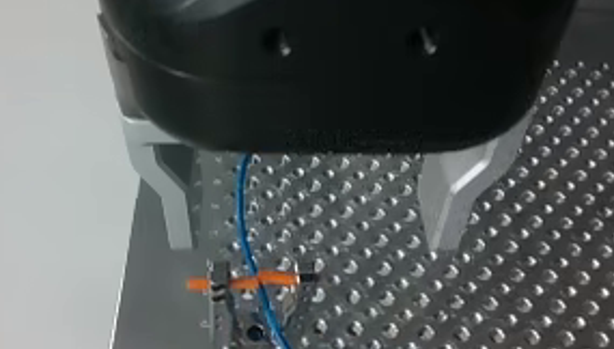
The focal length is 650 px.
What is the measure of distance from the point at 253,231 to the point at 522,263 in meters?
0.165

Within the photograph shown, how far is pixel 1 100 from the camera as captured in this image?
48.6cm

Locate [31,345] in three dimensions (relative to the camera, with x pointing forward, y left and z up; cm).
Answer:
(36.1, 15.7, -9.7)

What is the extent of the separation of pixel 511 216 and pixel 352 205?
10.2 centimetres

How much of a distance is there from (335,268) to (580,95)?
248 millimetres

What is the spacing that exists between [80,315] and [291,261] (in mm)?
128

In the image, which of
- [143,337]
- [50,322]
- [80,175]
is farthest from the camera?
[80,175]

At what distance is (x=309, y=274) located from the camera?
19.9 centimetres

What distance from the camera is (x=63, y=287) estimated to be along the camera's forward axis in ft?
1.266

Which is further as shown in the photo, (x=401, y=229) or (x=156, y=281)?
(x=401, y=229)

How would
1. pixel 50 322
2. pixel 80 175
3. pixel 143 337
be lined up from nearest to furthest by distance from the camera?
pixel 143 337 < pixel 50 322 < pixel 80 175

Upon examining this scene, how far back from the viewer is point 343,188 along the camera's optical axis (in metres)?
0.428

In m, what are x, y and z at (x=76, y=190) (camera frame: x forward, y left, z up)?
(0.436, 0.156, -0.011)

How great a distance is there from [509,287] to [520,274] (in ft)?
0.048

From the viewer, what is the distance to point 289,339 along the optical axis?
358 millimetres

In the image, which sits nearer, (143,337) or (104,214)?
(143,337)

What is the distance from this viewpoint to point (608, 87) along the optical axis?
51.3 cm

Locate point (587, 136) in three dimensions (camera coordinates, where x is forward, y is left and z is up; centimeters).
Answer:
(47.8, -19.7, 2.6)

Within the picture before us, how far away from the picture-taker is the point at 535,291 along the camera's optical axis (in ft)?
1.306

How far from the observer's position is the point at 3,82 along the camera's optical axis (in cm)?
49.8

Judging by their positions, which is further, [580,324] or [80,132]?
[80,132]

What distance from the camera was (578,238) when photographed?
42.3 centimetres

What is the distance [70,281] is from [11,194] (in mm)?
83
